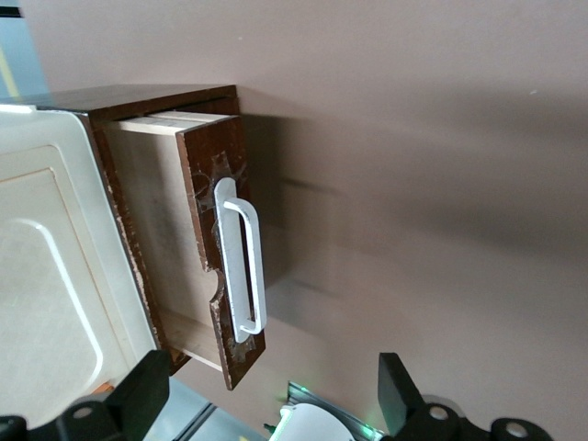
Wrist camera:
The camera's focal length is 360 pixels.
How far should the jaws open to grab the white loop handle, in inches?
Close to 1.6 in.
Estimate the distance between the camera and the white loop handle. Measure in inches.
15.7 in.
